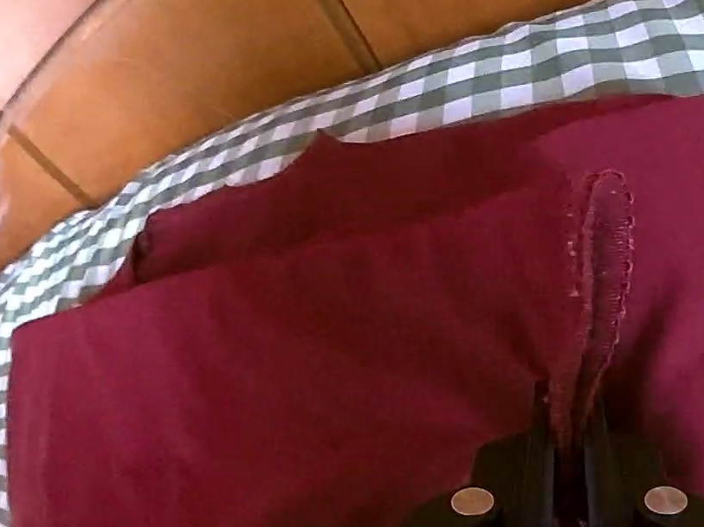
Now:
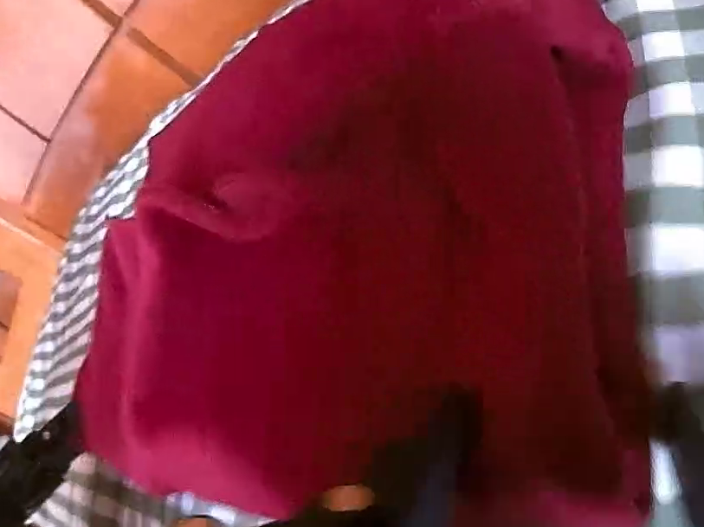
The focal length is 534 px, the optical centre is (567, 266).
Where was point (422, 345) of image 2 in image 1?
out of view
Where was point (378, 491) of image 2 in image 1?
on the gripper
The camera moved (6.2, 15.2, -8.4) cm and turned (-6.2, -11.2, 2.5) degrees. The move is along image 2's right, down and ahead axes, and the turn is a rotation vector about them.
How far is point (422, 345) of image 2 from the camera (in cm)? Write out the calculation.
Same point in image 1: out of view, so can't triangulate
Depth ≈ 14.5 cm
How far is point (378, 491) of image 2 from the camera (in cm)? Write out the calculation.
Same point in image 1: it moves with the camera, so can't triangulate
Depth ≈ 7.8 cm
